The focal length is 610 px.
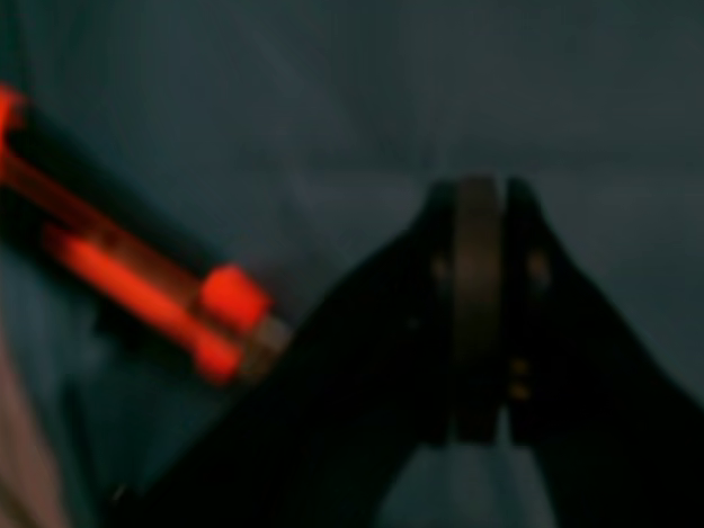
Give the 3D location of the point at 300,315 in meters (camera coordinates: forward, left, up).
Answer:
(0.201, 0.015, -0.017)

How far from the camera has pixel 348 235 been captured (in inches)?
7.33

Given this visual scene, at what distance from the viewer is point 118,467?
261 mm

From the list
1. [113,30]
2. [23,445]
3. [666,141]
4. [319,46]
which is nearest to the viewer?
[666,141]

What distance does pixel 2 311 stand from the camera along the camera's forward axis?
0.964ft

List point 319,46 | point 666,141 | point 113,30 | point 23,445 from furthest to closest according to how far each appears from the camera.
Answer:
point 23,445, point 113,30, point 319,46, point 666,141

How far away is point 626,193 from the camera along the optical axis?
5.51 inches

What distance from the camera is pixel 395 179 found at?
0.575 ft

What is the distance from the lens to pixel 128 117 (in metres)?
0.229

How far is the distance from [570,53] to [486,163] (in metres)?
0.035

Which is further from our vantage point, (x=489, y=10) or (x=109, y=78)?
(x=109, y=78)

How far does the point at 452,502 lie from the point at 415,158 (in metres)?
0.103

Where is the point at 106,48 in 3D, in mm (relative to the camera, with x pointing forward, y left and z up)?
(230, 80, 73)

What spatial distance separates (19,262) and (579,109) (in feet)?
0.692

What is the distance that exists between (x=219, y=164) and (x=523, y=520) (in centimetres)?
14.5

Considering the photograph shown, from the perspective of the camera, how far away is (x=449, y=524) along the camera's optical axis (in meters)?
0.183

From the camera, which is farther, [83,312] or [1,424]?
[1,424]

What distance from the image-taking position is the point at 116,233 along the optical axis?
0.222 m

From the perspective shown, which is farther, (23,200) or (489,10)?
(23,200)

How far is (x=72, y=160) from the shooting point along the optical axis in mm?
237

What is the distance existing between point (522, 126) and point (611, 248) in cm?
3.9

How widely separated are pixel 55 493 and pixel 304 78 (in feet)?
0.720

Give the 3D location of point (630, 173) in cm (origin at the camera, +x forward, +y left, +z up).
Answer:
(13.9, -6.7, 2.2)
